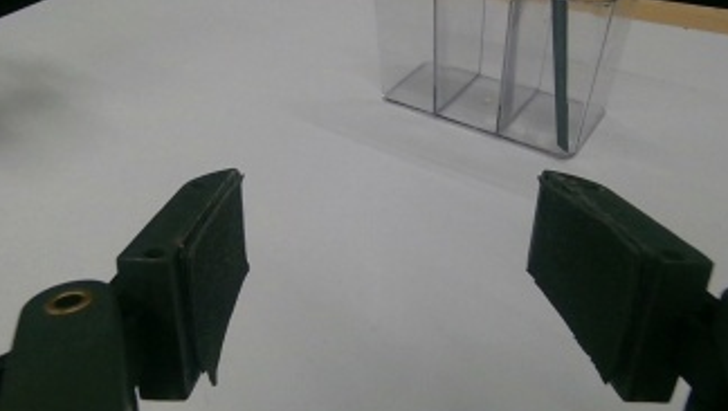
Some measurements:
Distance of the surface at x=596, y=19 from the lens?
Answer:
roughly 208 mm
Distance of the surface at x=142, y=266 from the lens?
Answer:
roughly 68 mm
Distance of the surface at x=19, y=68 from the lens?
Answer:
roughly 407 mm
